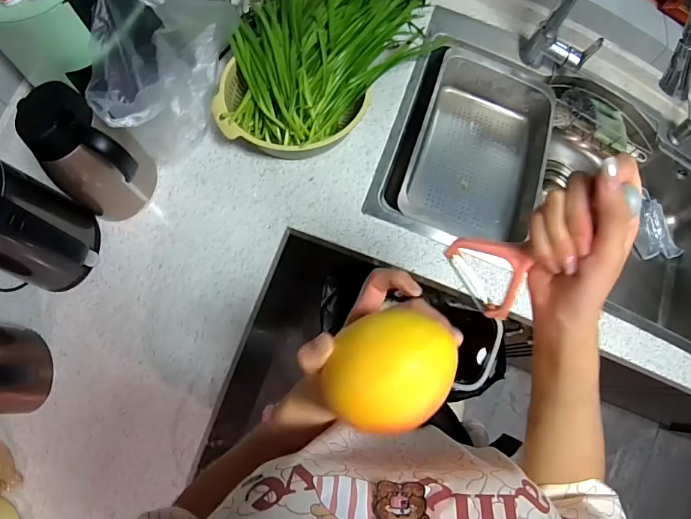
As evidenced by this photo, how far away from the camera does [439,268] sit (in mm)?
689

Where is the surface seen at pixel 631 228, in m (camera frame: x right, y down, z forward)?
(0.183, -0.022, 0.253)

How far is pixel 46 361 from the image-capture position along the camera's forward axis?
600 millimetres

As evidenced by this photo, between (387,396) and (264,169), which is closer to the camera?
(387,396)

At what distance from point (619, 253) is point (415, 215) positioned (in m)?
0.463

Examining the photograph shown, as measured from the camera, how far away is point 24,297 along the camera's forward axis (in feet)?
2.102

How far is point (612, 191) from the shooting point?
23.5 cm

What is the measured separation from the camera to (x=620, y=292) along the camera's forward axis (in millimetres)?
966

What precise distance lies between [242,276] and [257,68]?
1.034 ft

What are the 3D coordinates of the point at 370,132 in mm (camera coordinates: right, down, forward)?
(43, -207, 734)

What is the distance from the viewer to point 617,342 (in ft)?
2.218

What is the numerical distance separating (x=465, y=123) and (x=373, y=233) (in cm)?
36.0

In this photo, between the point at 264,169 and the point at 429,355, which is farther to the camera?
the point at 264,169

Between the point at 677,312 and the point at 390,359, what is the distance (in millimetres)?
933

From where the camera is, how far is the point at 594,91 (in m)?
0.803

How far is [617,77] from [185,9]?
2.701 ft

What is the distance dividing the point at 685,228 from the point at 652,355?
0.443 m

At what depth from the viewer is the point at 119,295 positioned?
0.648 metres

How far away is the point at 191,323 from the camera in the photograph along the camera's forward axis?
64.5cm

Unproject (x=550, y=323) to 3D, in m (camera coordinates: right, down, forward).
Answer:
(0.146, 0.043, 0.302)
